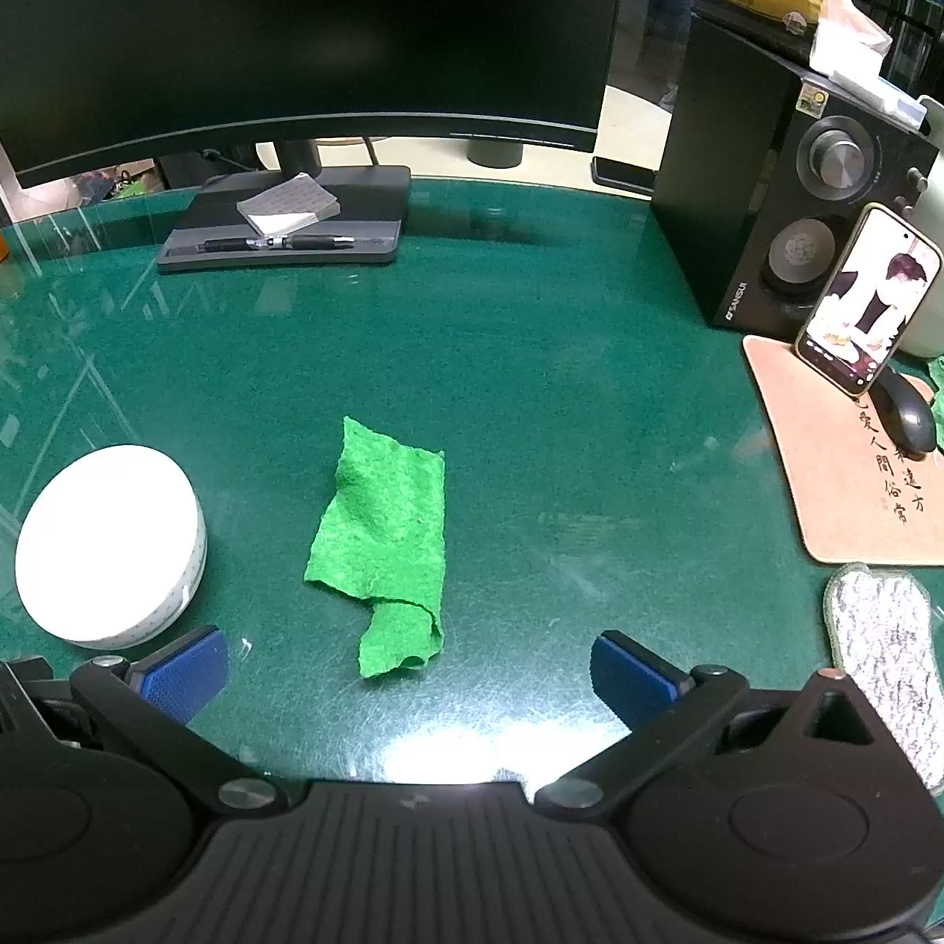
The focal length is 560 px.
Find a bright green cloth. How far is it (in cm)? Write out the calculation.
Position in the image: (380, 538)
Edges: (312, 545), (444, 550)
Size in pixels = √((444 − 312)² + (550 − 545)²) = 132 px
Real size ≈ 7.1 cm
Depth = focal length × real size / size in pixels = 560 × 7.1 / 132 = 30.1 cm
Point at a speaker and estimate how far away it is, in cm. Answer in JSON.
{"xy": [774, 160], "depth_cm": 25.6}
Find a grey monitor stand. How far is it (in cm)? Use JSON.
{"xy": [372, 194], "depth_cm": 46.3}
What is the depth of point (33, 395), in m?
0.37
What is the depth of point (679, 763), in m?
0.07
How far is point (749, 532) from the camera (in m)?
0.30
